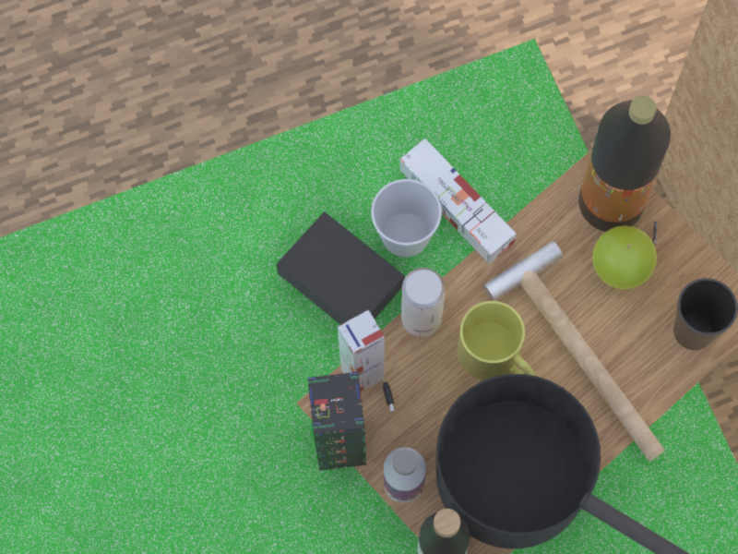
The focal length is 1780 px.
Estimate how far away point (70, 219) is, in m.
2.38
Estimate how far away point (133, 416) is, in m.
2.29
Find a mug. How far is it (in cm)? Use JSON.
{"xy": [492, 341], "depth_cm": 231.8}
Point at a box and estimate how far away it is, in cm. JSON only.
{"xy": [339, 271], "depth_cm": 231.0}
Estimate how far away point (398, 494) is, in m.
2.21
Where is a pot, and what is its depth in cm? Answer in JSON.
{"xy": [525, 464], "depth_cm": 226.5}
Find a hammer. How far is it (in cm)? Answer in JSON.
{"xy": [573, 340], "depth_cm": 229.5}
